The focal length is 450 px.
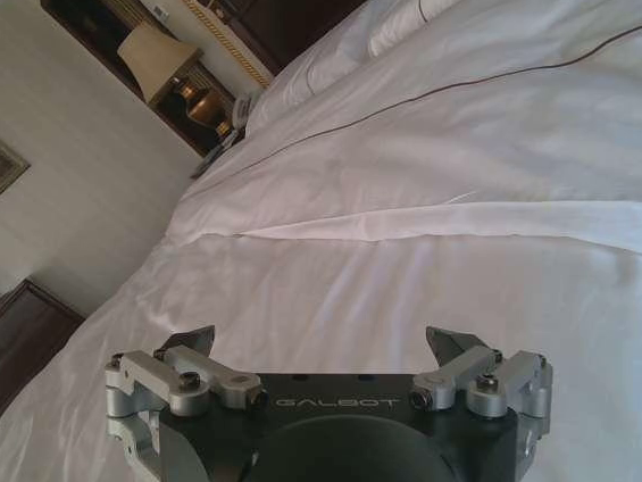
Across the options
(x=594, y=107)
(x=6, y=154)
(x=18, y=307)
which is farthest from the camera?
(x=6, y=154)

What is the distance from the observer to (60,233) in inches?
125.88

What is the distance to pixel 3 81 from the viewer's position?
9.937 feet

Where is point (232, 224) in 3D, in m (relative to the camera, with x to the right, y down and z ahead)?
(-0.185, -0.035, 0.921)

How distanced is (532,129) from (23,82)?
3.73 meters

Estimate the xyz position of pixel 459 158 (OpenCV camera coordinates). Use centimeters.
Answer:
(13.1, -7.8, 42.7)

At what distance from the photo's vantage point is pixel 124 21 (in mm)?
2625

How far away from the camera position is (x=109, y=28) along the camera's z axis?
3183 millimetres

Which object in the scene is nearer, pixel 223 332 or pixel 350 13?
pixel 223 332

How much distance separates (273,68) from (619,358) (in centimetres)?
211.8

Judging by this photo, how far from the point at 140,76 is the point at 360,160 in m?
2.16

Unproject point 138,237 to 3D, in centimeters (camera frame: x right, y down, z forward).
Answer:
(-145.9, -3.2, 348.3)

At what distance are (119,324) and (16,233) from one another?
8.194ft

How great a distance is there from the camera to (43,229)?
3140mm

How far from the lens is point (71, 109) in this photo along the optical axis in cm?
324.9

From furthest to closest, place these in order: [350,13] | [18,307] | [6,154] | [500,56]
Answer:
[6,154] > [18,307] > [350,13] > [500,56]

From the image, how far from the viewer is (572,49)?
1.403 feet

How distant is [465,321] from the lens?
346 millimetres

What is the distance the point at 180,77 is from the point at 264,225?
6.439 ft

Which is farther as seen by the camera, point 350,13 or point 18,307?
point 18,307

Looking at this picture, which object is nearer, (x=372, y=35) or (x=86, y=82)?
(x=372, y=35)

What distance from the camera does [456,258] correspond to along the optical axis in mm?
397

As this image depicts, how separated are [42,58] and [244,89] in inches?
70.61
